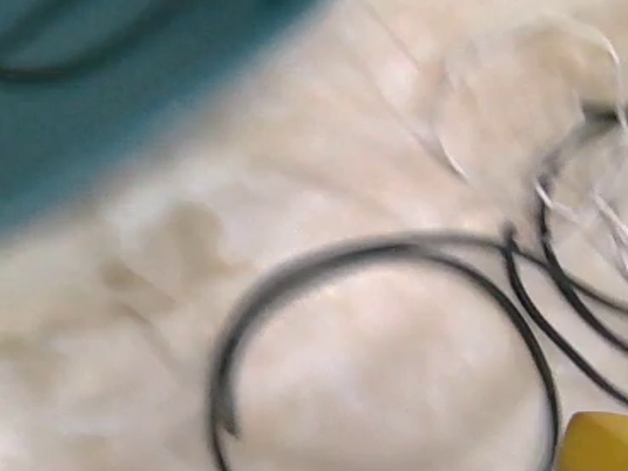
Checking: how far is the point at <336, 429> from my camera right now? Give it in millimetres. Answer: about 202 millimeters
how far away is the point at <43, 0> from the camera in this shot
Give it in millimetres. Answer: about 194 millimeters
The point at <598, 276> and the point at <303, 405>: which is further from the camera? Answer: the point at <598, 276>
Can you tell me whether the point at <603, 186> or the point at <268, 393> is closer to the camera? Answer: the point at <268, 393>
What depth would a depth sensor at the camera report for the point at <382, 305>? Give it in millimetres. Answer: about 211 millimeters
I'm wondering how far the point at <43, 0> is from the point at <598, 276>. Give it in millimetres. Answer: about 199 millimeters
